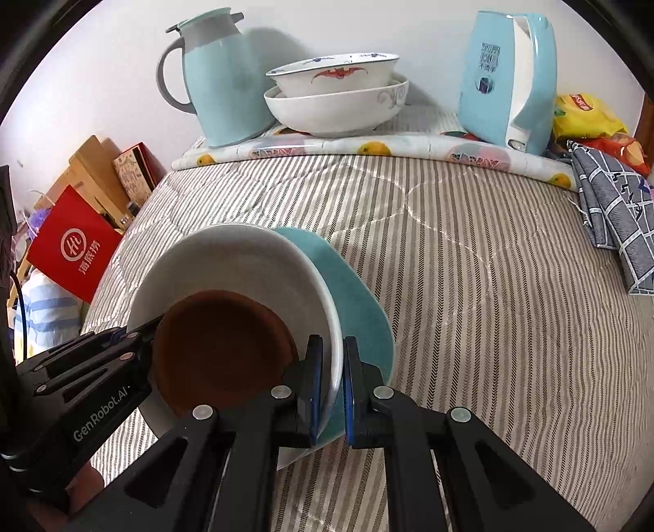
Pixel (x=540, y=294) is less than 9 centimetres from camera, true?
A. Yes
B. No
B. No

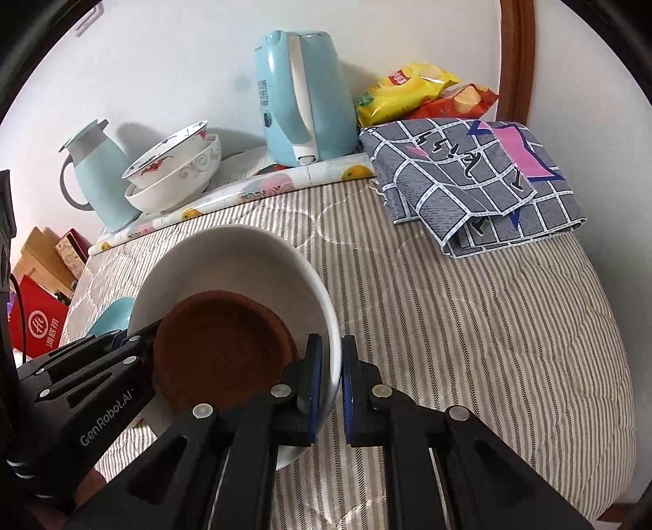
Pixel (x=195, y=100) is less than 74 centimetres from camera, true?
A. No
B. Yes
B. Yes

